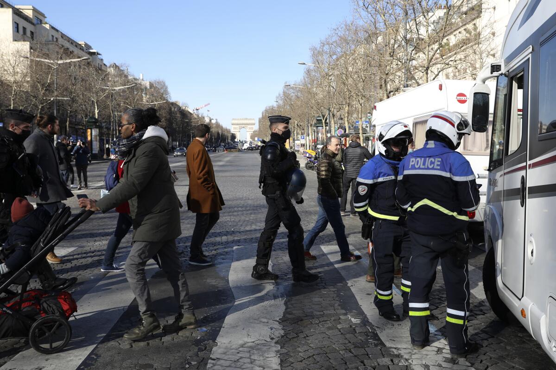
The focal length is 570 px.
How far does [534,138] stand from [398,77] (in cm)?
2707

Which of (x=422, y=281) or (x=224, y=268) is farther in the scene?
(x=224, y=268)

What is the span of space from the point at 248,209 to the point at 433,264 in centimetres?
945

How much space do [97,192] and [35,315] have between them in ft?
47.3

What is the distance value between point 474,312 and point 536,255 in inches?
75.3

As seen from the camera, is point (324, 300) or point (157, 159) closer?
point (157, 159)

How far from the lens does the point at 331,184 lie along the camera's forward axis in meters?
7.38

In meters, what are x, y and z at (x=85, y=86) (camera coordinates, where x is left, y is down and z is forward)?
(19.24, -9.84, 56.72)

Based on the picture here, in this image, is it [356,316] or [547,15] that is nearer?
[547,15]

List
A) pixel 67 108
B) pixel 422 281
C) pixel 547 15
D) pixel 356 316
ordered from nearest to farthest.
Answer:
pixel 547 15 < pixel 422 281 < pixel 356 316 < pixel 67 108

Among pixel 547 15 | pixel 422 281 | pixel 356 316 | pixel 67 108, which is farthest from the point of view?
pixel 67 108

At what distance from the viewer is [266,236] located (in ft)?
20.6

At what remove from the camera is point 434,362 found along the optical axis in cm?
400

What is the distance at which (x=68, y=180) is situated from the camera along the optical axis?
18.8 metres

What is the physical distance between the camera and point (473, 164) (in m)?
9.82

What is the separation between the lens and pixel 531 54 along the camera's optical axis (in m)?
3.90

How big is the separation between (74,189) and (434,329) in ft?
54.4

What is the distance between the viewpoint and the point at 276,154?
5.91 meters

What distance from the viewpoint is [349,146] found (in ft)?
40.7

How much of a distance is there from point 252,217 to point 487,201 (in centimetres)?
723

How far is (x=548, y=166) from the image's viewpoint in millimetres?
3311

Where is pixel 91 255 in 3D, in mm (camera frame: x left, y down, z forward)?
(2582, 985, 7855)

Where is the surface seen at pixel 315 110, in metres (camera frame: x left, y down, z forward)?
(-4.45, -8.77, 66.94)
